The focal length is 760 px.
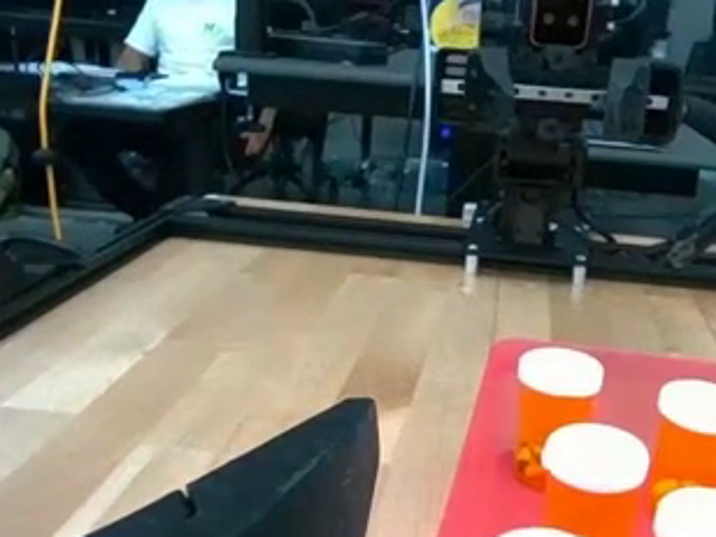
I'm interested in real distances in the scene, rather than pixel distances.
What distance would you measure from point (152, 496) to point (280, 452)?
33.7 centimetres

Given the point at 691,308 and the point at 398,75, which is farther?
the point at 398,75

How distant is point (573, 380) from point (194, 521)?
1.105 ft

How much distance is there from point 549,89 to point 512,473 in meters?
0.298

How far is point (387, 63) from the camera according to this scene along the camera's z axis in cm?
115.5

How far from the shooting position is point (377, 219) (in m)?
0.853

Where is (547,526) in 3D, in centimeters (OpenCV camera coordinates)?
(8.3, 11.4, 31.9)

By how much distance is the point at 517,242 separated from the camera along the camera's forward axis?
2.446 feet

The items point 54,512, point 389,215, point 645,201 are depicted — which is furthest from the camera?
point 645,201

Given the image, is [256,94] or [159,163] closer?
[256,94]

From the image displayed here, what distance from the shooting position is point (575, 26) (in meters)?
0.548

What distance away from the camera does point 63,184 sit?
7.538 ft

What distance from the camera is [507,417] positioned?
435 mm

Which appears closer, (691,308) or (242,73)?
(691,308)

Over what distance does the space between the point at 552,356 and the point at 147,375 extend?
0.272 meters

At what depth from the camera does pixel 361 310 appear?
0.644m

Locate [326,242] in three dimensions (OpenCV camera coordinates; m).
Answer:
(-0.028, -0.026, 0.797)

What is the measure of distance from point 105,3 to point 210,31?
96.9 cm

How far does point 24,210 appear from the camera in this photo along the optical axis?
139.42 inches

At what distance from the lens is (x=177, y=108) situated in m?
1.994

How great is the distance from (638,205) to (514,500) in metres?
0.777

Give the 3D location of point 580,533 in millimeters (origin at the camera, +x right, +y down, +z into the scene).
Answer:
(93, 112, 302)

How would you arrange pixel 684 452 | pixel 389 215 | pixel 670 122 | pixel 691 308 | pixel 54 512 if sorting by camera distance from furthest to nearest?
pixel 389 215 > pixel 691 308 > pixel 670 122 > pixel 54 512 > pixel 684 452
